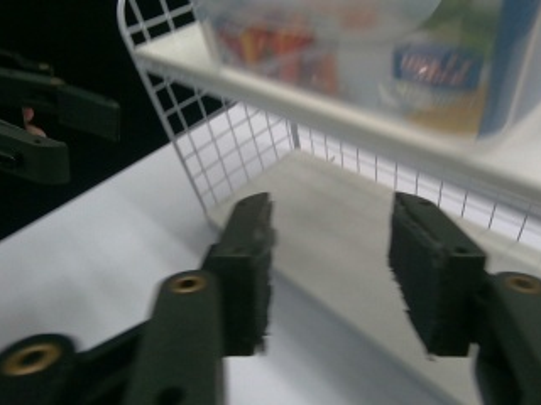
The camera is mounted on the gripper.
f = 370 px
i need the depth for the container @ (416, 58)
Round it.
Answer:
13 centimeters
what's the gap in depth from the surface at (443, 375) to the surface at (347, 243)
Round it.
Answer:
11 centimeters
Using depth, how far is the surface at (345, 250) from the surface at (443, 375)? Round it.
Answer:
13 centimeters
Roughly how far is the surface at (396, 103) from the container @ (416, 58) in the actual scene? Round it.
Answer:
2 centimeters
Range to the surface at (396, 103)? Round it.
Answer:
15 centimeters
